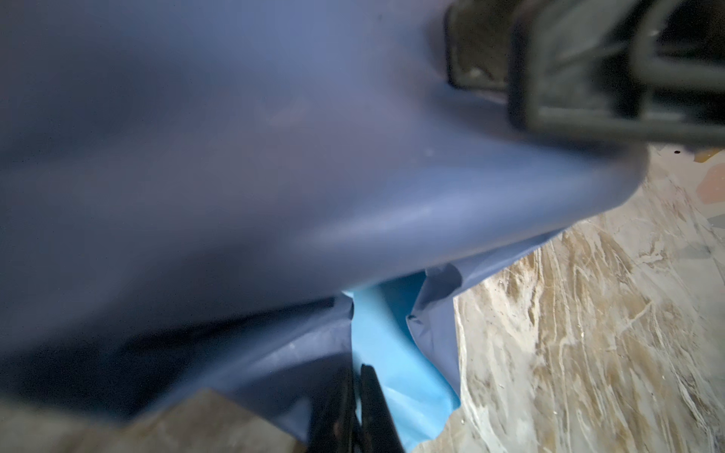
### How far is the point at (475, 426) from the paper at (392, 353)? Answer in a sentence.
The real-world distance between the point at (475, 426) and the paper at (392, 353) is approximately 54 mm.

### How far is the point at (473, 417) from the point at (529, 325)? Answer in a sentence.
The real-world distance between the point at (473, 417) and the point at (529, 325) is approximately 68 mm.

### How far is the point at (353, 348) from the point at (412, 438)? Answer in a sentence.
The real-world distance between the point at (353, 348) and the point at (412, 438) is approximately 41 mm.

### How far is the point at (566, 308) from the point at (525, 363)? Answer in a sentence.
The real-world distance between the point at (566, 308) and the point at (525, 363) is approximately 62 mm.

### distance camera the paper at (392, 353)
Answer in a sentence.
The camera sees the paper at (392, 353) at a depth of 106 mm.

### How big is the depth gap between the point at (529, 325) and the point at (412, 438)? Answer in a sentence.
Compared with the point at (412, 438), the point at (529, 325) is farther from the lens by 53 mm.

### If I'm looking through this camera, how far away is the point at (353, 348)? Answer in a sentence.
Relative to the camera, the point at (353, 348) sits at a depth of 101 mm.

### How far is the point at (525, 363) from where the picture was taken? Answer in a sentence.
From the lens, the point at (525, 363) is about 142 mm away.

